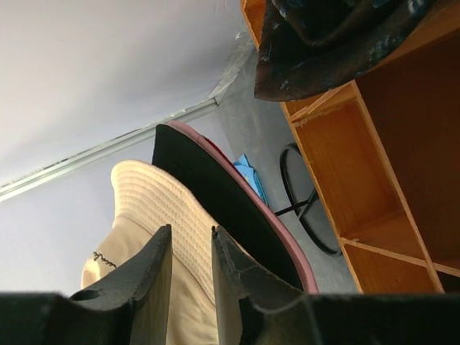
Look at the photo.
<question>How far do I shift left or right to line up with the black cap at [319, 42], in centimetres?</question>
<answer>Right: 4.5 centimetres</answer>
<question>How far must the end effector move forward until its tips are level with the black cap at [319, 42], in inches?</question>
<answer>Approx. 1.2 inches</answer>
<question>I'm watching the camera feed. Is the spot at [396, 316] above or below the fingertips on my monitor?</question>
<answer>Below</answer>
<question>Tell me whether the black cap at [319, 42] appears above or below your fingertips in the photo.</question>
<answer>Above</answer>
